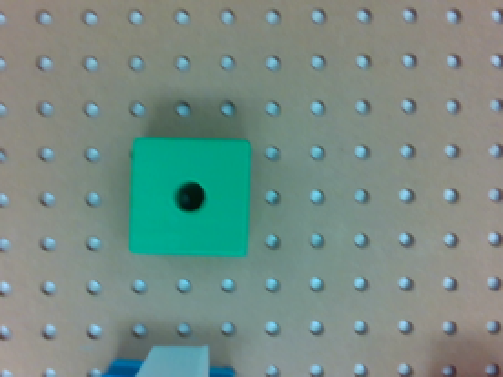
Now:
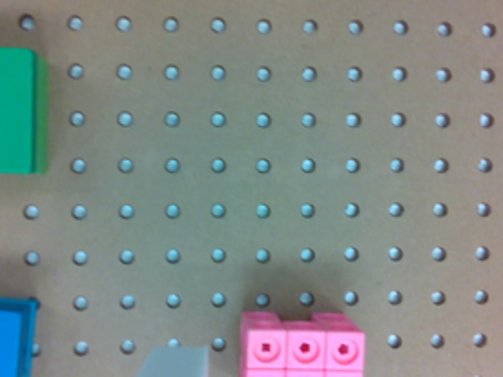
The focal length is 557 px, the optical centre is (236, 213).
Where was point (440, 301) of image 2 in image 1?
out of view
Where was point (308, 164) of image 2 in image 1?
[495, 238]
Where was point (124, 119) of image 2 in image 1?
[316, 197]
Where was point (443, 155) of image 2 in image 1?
out of view
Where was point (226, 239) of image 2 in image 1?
[413, 311]
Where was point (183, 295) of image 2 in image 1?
[370, 366]
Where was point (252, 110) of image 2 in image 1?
[440, 186]
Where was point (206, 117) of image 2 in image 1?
[395, 194]
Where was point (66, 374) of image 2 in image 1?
out of view
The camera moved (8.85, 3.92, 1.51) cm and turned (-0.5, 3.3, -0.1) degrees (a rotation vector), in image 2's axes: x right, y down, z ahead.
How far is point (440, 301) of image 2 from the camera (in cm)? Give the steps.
Same point in image 1: out of view, so can't triangulate
Depth by eye ≈ 32.4 cm
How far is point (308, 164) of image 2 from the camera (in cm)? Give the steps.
Same point in image 1: (495, 238)
Lens distortion: small
Corrected for the turn = (495, 238) rotated by (0.5, -3.3, 0.1) degrees = (457, 233)
Disparity in x = 457 - 308 = 149 px
Pixels from centre = 457 - 236 = 221 px
Depth = (focal length · move right - pixels from centre · move ahead) / disparity = (557 · 8.85 - 221 · 1.51) / 149 = (4929.45 - 333.71) / 149 = 4595.74 / 149 = 30.8 cm
